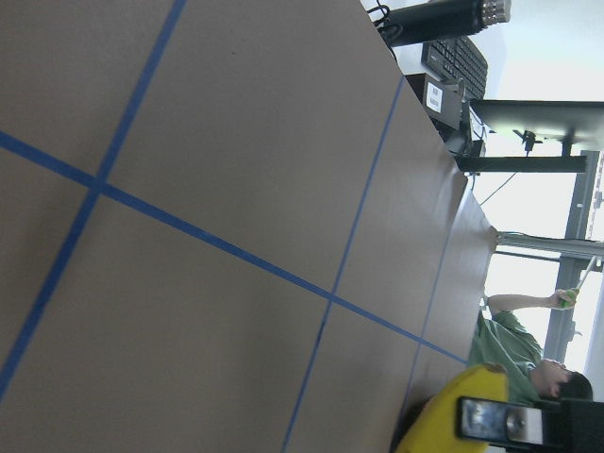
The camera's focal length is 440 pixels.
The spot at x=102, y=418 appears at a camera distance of 38.6 cm.
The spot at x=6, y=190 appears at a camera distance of 30.7 cm.
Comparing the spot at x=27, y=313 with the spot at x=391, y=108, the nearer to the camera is the spot at x=27, y=313.
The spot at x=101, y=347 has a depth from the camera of 37.7 cm.
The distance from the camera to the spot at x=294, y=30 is 52.0 cm.
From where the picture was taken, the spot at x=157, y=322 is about 41.9 cm away.
